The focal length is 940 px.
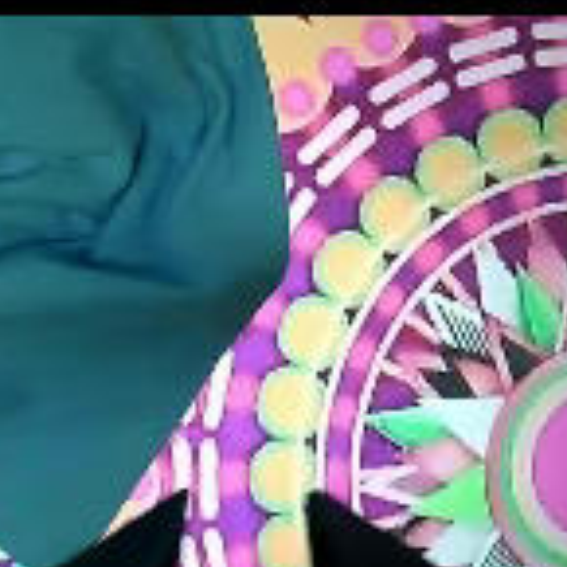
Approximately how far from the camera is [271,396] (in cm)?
45.6

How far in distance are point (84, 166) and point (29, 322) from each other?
73 millimetres

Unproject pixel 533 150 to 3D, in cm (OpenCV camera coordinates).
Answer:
(12.6, -6.7, 48.8)

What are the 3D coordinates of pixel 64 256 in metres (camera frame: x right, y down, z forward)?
(-0.098, -0.012, 0.420)

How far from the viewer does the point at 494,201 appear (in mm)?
483

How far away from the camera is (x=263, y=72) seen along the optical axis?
0.445 meters

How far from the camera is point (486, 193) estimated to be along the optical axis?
1.583 ft

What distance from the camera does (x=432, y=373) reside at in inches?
18.68

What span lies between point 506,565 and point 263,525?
13.1cm

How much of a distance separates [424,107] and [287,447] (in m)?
0.181

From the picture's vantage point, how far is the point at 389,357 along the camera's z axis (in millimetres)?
470

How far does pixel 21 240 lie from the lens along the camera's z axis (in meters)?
0.416

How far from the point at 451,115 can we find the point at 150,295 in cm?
17.5

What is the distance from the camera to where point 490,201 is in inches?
19.00

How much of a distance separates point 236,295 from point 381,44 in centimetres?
14.2

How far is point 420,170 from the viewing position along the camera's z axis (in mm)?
475

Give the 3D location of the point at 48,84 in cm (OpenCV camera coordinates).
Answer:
(-9.6, -8.2, 38.8)

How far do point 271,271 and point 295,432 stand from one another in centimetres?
7.9
